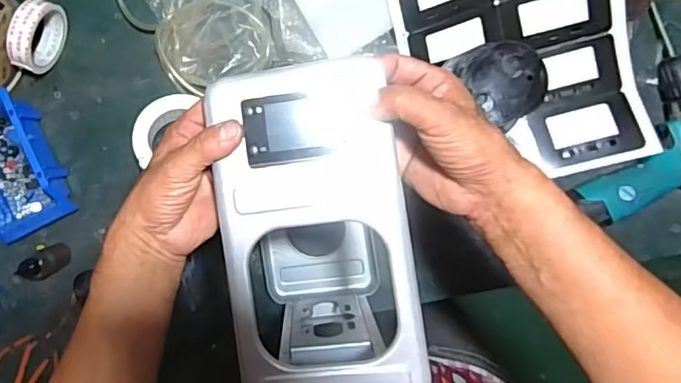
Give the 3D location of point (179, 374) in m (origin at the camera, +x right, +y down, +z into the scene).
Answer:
(-0.199, 0.223, 0.666)

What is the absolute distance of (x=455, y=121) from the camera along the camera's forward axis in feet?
1.280

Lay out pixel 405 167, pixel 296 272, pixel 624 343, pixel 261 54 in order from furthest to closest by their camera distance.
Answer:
1. pixel 296 272
2. pixel 261 54
3. pixel 405 167
4. pixel 624 343

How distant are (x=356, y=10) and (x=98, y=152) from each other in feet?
1.299

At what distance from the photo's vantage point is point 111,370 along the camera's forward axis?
15.18 inches

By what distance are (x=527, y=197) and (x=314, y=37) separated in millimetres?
354

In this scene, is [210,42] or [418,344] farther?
[210,42]

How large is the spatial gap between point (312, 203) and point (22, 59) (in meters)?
0.465

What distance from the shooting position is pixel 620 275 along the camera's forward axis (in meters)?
0.397

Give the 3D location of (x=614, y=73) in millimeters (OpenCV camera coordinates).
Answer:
(318, -145, 721)

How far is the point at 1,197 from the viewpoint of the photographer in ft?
2.260

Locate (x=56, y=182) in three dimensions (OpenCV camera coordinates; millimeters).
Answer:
(-380, -10, 676)

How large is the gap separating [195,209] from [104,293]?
95 millimetres

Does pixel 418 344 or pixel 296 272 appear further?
pixel 296 272

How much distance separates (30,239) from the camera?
71.9 centimetres

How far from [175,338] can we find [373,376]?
0.339 metres

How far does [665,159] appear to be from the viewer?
712 mm

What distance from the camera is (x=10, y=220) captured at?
0.690 m

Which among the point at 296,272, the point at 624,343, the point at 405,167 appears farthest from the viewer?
the point at 296,272

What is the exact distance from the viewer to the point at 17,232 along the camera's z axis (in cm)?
67.5

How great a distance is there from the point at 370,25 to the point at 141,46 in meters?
0.305

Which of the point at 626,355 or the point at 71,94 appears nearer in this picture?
the point at 626,355

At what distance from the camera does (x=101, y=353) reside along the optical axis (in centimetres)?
38.5
